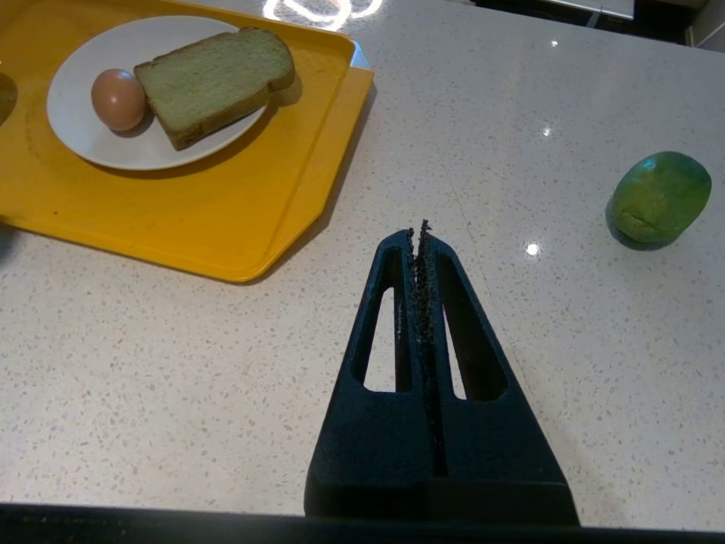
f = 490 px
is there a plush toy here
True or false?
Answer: False.
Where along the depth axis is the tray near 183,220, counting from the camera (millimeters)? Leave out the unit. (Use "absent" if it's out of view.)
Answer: 380
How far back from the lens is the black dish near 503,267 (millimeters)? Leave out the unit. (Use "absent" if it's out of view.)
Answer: absent
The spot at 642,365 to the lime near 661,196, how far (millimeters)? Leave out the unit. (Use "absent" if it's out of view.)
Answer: 119
